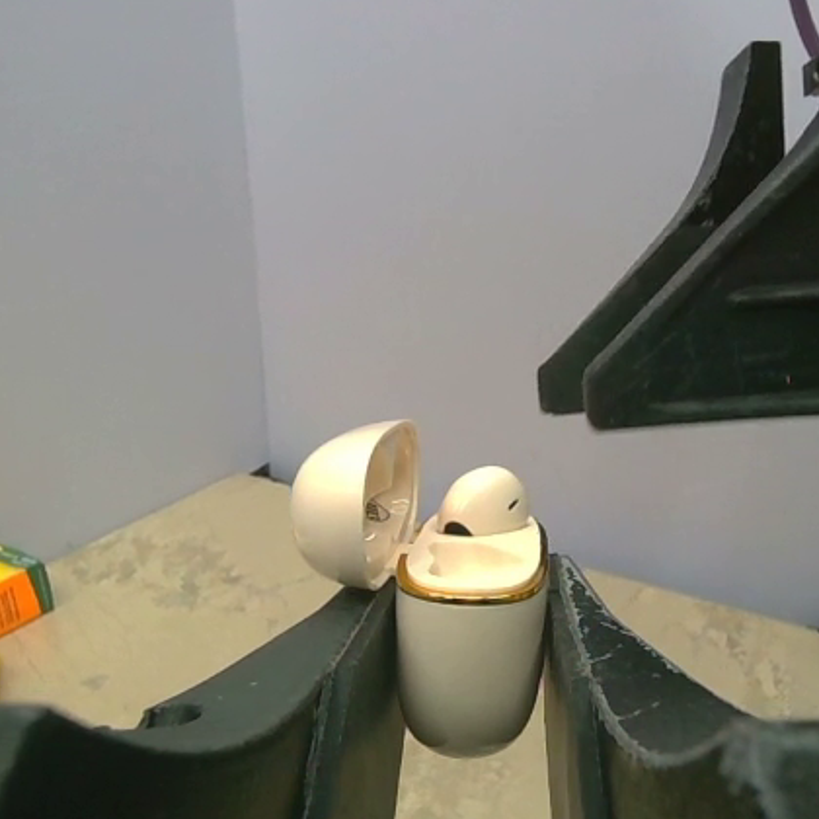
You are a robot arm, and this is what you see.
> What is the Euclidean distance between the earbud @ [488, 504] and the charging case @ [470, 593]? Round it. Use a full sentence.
The charging case @ [470, 593] lies at a distance from the earbud @ [488, 504] of about 3 centimeters.
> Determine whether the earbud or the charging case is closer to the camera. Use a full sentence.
Between the charging case and the earbud, the nearer to the camera turns out to be the charging case.
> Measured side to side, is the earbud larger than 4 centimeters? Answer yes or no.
no
